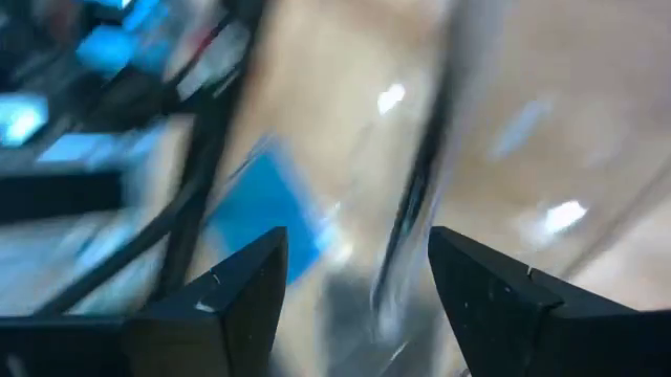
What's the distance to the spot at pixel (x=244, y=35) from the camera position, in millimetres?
352 millimetres, roughly.
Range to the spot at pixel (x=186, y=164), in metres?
0.423 metres.
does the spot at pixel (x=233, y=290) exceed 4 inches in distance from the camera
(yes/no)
no
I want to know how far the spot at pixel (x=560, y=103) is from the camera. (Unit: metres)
It's about 0.180 metres away.
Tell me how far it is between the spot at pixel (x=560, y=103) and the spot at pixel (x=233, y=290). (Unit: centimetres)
That's roughly 19.2 centimetres.
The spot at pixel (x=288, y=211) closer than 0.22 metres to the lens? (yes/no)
no
